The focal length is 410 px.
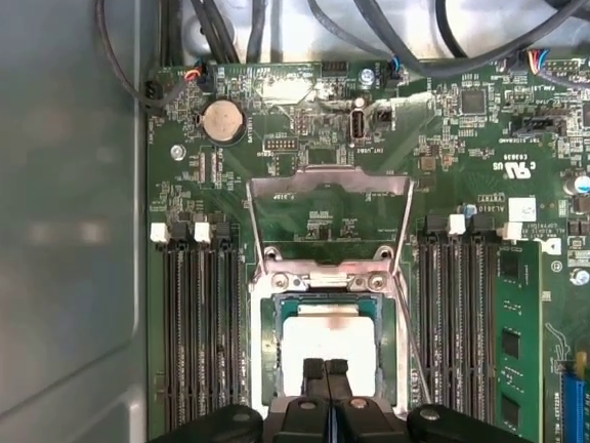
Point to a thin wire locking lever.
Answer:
(409, 327)

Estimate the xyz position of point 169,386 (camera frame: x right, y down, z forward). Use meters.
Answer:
(-0.062, 0.081, 0.200)

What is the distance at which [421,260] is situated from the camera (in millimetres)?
194

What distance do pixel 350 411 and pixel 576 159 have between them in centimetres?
16.8

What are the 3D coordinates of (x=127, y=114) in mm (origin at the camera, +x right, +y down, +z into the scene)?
(-79, -50, 192)

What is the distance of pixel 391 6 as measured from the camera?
0.696 ft

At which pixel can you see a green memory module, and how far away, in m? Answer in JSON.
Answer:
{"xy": [512, 347], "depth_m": 0.173}

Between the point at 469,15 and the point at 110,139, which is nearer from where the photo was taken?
the point at 110,139

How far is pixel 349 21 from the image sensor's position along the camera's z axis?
0.699 ft

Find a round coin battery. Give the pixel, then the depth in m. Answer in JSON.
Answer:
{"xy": [224, 121], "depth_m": 0.197}

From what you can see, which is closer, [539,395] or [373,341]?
[539,395]

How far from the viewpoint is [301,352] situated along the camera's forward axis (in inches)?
7.23

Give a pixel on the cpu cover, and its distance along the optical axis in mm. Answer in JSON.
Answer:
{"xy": [331, 207], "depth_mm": 199}

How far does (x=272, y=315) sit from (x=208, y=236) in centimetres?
5.0

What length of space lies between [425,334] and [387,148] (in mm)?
92

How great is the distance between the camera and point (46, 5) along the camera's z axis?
0.135 metres

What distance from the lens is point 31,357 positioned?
0.127m

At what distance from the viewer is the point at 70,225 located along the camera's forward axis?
0.148m

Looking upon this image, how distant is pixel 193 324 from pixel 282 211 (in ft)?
0.228

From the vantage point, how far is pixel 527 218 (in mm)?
193
